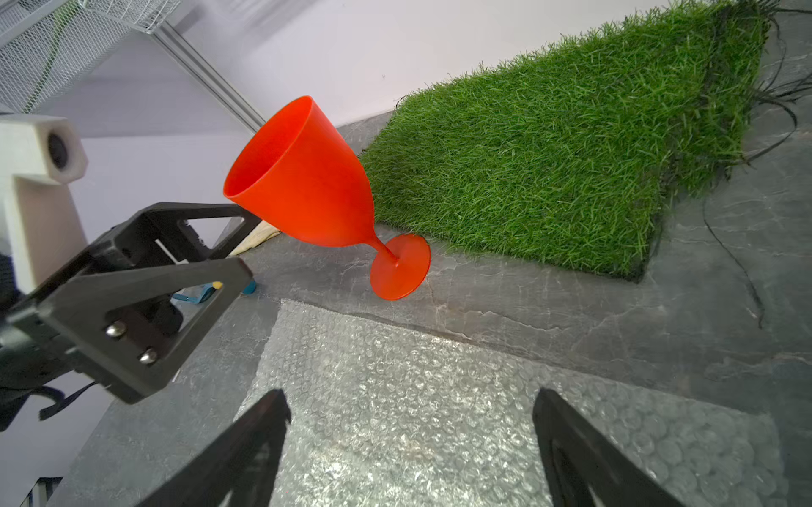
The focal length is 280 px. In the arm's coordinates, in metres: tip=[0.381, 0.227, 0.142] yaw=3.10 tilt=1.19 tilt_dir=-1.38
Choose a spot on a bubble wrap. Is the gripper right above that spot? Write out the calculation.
Bubble wrap: at (412, 425)
Going straight down, the gripper lands at: (508, 445)
Error right in the image ~ -0.070 m
Error up in the image ~ 0.015 m
Image right, in the arm's axes = (cos(yaw), sin(yaw)) = (cos(3.10), sin(3.10)) = (-0.999, 0.042)
Image up, in the arm's axes = (-sin(yaw), cos(yaw)) = (-0.042, -0.999)
Move = error right * image right + error up * image up = -0.070 * (-0.999, 0.042) + 0.015 * (-0.042, -0.999) = (0.069, -0.018) m
Target = tip + move = (0.381, 0.227) + (0.069, -0.018) = (0.450, 0.209) m
Distance to move = sqrt(0.069**2 + (-0.018)**2) = 0.071 m
Lined up (within 0.02 m)? 0.071 >= 0.02, so no
